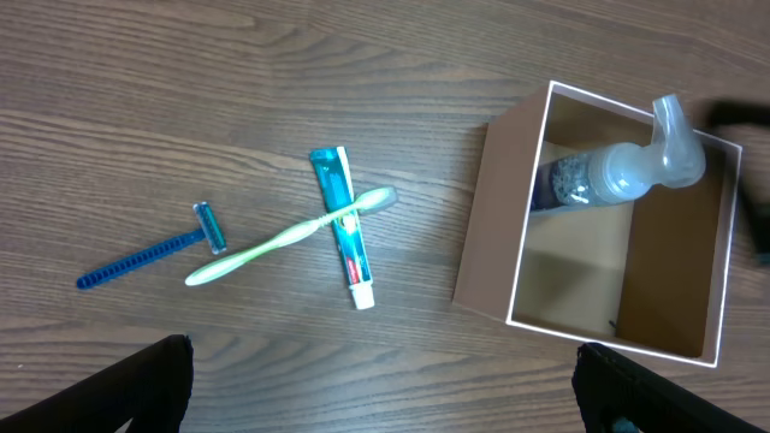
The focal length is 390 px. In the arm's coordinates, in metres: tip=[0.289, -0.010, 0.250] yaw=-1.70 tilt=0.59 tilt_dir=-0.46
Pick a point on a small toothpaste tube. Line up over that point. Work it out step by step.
Small toothpaste tube: at (327, 158)
Spot straight below the gripper: (321, 282)
Error right in the picture ≈ 0.002 m
Error up in the picture ≈ 0.111 m
Picture right, in the arm's axes = (cos(yaw), sin(yaw)) = (cos(-1.70), sin(-1.70)) = (-0.129, -0.992)
Picture up, in the arm's axes = (-sin(yaw), cos(yaw)) = (0.992, -0.129)
Move = error right · picture right + error up · picture up = 0.002 · (-0.129, -0.992) + 0.111 · (0.992, -0.129) = (0.110, -0.016) m
Goal = tip + move = (0.289, -0.010) + (0.110, -0.016) = (0.399, -0.026) m
Length of the move = √(0.110² + (-0.016)²) = 0.111 m
Lined up before the move (within 0.02 m)? 0.111 ≥ 0.02, so no
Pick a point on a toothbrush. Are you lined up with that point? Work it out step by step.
Toothbrush: at (375, 199)
Spot straight below the gripper: (321, 282)
Error right in the picture ≈ 0.044 m
Error up in the picture ≈ 0.073 m
Picture right, in the arm's axes = (cos(yaw), sin(yaw)) = (cos(-1.70), sin(-1.70)) = (-0.129, -0.992)
Picture up, in the arm's axes = (-sin(yaw), cos(yaw)) = (0.992, -0.129)
Move = error right · picture right + error up · picture up = 0.044 · (-0.129, -0.992) + 0.073 · (0.992, -0.129) = (0.067, -0.053) m
Goal = tip + move = (0.289, -0.010) + (0.067, -0.053) = (0.356, -0.063) m
Length of the move = √(0.067² + (-0.053)²) = 0.085 m
Lined up (within 0.02 m)? 0.085 ≥ 0.02, so no
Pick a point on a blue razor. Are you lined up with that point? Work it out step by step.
Blue razor: at (209, 232)
Spot straight below the gripper: (321, 282)
Error right in the picture ≈ -0.092 m
Error up in the picture ≈ 0.041 m
Picture right, in the arm's axes = (cos(yaw), sin(yaw)) = (cos(-1.70), sin(-1.70)) = (-0.129, -0.992)
Picture up, in the arm's axes = (-sin(yaw), cos(yaw)) = (0.992, -0.129)
Move = error right · picture right + error up · picture up = -0.092 · (-0.129, -0.992) + 0.041 · (0.992, -0.129) = (0.053, 0.086) m
Goal = tip + move = (0.289, -0.010) + (0.053, 0.086) = (0.342, 0.076) m
Length of the move = √(0.053² + 0.086²) = 0.101 m
Lined up (within 0.02 m)? 0.101 ≥ 0.02, so no
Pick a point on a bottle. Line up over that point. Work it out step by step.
Bottle: at (605, 176)
Spot straight below the gripper: (321, 282)
Error right in the picture ≈ 0.181 m
Error up in the picture ≈ 0.080 m
Picture right, in the arm's axes = (cos(yaw), sin(yaw)) = (cos(-1.70), sin(-1.70)) = (-0.129, -0.992)
Picture up, in the arm's axes = (-sin(yaw), cos(yaw)) = (0.992, -0.129)
Move = error right · picture right + error up · picture up = 0.181 · (-0.129, -0.992) + 0.080 · (0.992, -0.129) = (0.056, -0.190) m
Goal = tip + move = (0.289, -0.010) + (0.056, -0.190) = (0.345, -0.200) m
Length of the move = √(0.056² + (-0.190)²) = 0.198 m
Lined up before the move (within 0.02 m)? 0.198 ≥ 0.02, so no
